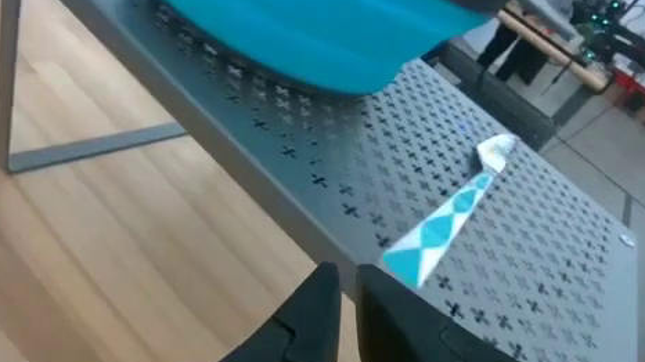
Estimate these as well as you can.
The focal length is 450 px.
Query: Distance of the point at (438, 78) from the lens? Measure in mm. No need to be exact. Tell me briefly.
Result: 332 millimetres, roughly.
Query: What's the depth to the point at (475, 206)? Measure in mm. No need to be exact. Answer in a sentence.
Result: It's about 209 millimetres away.
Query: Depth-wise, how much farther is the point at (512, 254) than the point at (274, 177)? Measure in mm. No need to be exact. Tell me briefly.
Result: Around 41 millimetres deeper.
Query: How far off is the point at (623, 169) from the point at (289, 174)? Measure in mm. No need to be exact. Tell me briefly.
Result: 4979 millimetres or so.
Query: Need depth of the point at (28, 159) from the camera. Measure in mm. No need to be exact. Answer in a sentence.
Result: That's 296 millimetres.
